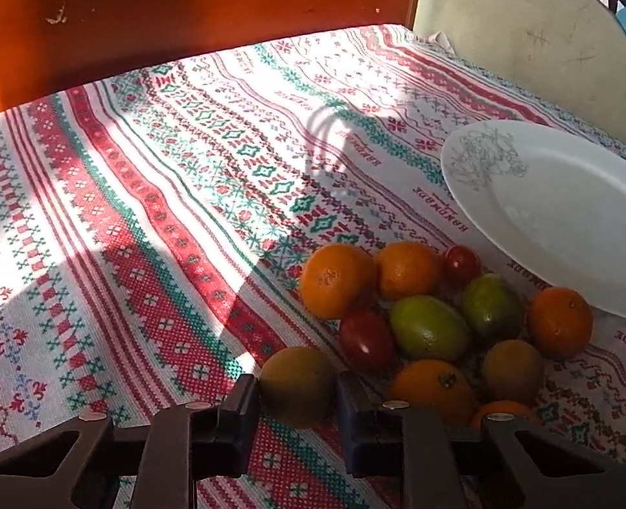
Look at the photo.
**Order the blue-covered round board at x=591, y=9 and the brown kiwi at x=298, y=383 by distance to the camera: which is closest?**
The brown kiwi, by the look of it.

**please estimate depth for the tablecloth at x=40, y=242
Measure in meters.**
Approximately 0.214 metres.

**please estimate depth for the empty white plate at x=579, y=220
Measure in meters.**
That's 0.273 metres.

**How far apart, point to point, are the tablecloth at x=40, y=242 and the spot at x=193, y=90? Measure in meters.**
approx 0.175 metres

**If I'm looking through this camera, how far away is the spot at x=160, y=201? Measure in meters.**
Estimated at 0.239 metres.

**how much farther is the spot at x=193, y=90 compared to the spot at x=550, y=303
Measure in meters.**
Close to 0.144 metres.

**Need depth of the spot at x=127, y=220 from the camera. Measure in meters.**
Looks like 0.224 metres.

